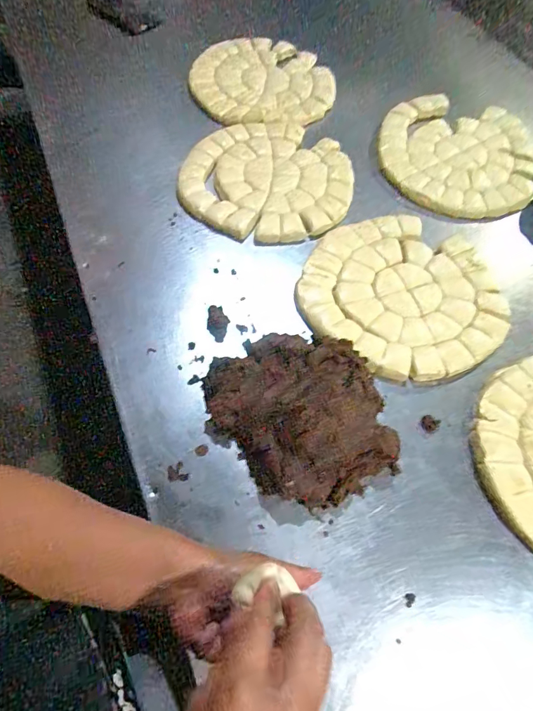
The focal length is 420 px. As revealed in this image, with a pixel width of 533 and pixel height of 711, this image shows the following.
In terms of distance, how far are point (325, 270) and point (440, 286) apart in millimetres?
203

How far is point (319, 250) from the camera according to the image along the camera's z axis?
2.466 feet

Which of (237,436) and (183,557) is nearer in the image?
(183,557)

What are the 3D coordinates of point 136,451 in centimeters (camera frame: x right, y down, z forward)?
(-18.5, 13.5, 59.5)

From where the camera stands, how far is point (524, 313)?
0.74m

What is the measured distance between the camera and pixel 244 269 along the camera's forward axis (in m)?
0.75

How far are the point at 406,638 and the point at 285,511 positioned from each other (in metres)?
0.19

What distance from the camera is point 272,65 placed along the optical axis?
1.01 metres

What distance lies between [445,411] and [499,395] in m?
0.08

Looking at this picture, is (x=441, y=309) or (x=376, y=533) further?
(x=441, y=309)

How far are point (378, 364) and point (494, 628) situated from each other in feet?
1.17

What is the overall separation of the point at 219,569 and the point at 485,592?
0.39 meters

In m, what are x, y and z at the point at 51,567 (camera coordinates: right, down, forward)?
(-0.168, 0.165, 0.329)

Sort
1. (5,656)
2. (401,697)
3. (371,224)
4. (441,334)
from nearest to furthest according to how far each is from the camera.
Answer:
(5,656)
(401,697)
(441,334)
(371,224)

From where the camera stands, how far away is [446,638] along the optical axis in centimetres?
51.6

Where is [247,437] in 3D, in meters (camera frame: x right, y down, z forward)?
(-0.028, 0.114, 0.594)

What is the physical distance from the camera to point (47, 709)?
31.7 centimetres

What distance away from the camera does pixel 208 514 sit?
0.56 metres

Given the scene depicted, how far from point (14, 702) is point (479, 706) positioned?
1.573 feet

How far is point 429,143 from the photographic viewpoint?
905 mm

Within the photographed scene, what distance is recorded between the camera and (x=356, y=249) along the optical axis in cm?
76.2

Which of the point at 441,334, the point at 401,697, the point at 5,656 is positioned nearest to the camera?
the point at 5,656

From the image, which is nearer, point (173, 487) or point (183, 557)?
point (183, 557)
